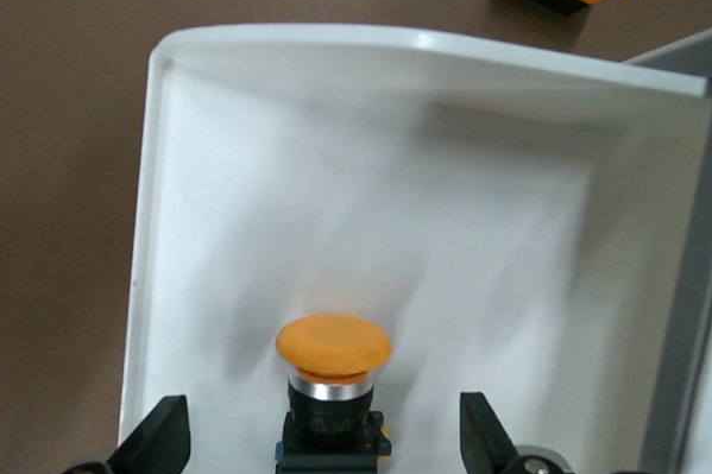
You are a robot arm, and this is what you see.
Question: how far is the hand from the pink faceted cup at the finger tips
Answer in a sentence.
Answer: I can't answer that: there isn't a pink faceted cup in the photo.

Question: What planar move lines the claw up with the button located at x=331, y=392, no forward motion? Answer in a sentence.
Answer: Before approaching the button located at x=331, y=392, the arm must first move 0.3 cm right and 1.2 cm up.

